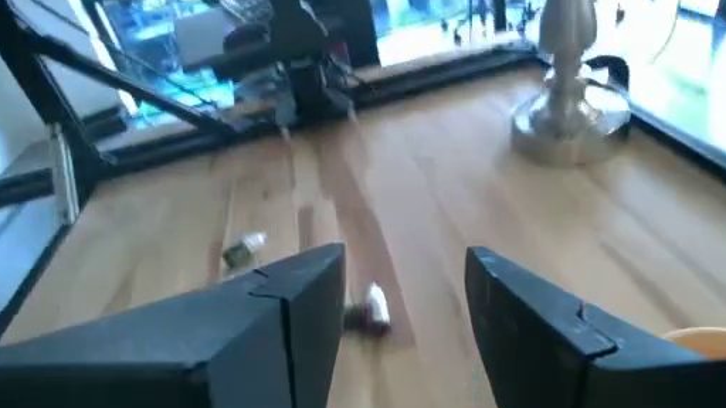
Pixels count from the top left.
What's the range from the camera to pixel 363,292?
The camera is 16.5 in from pixel 363,292.
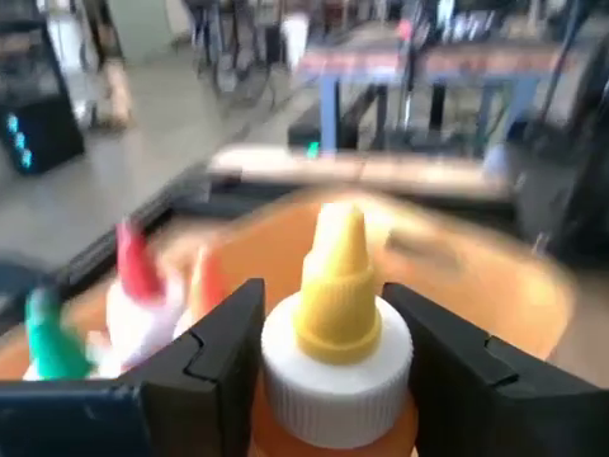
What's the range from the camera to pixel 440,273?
The camera is 8.6 in from pixel 440,273.
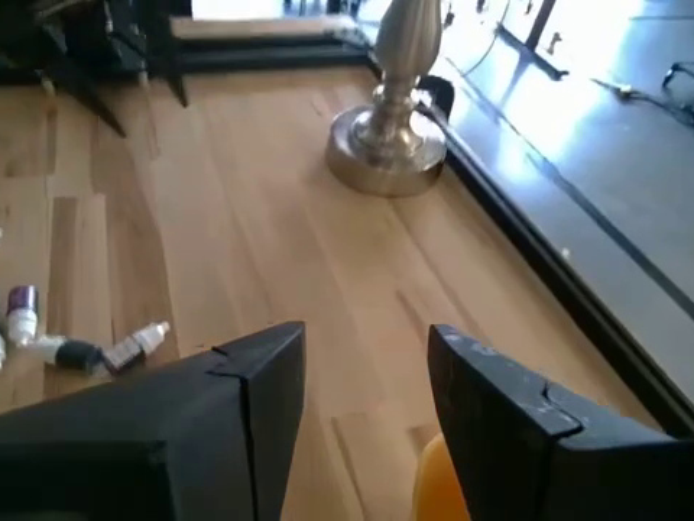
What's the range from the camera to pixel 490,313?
The camera is 15.8 in from pixel 490,313.
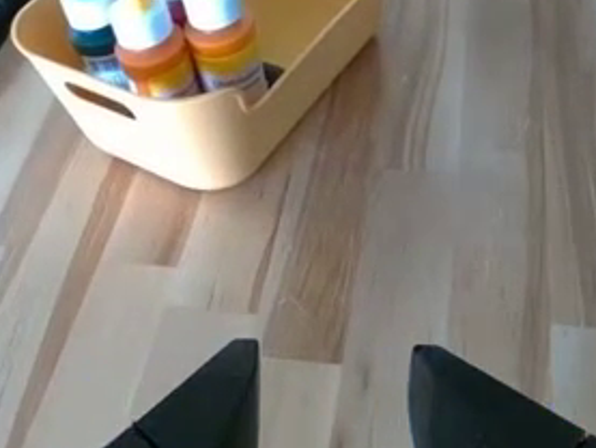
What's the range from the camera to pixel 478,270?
The camera is 13.0 in from pixel 478,270.
